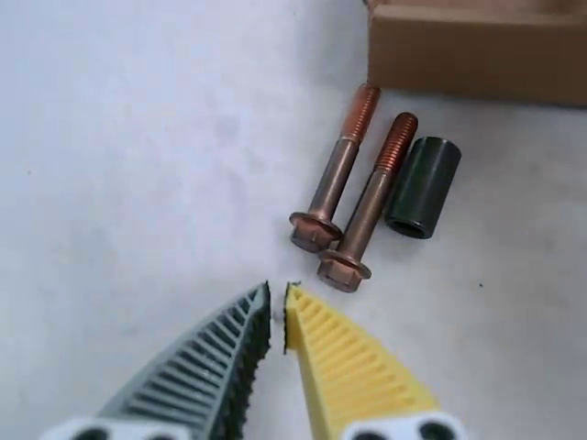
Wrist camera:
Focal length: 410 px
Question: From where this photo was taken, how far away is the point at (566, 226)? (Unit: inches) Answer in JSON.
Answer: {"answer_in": 5.9}

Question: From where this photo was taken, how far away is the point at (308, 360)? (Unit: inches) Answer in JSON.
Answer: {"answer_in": 3.9}

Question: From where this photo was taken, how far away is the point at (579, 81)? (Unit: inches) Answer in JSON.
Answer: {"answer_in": 5.8}

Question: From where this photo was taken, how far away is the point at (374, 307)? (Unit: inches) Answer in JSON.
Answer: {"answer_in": 6.0}

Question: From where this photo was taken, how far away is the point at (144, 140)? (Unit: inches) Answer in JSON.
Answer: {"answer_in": 7.5}

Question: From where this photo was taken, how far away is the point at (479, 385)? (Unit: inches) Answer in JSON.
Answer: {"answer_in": 5.5}

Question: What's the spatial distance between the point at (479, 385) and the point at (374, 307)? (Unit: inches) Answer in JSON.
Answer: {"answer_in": 1.7}

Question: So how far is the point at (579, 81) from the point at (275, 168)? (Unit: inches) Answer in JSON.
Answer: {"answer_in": 4.6}

